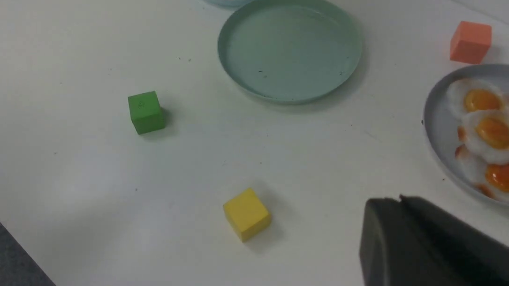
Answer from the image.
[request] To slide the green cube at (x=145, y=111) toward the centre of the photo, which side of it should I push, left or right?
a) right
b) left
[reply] b
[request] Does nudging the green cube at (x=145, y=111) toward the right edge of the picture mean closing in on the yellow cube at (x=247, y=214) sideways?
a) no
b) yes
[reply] b
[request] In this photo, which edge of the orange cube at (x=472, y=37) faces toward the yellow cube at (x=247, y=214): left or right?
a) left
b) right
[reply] a
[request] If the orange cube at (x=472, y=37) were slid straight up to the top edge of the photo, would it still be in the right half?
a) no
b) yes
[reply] b
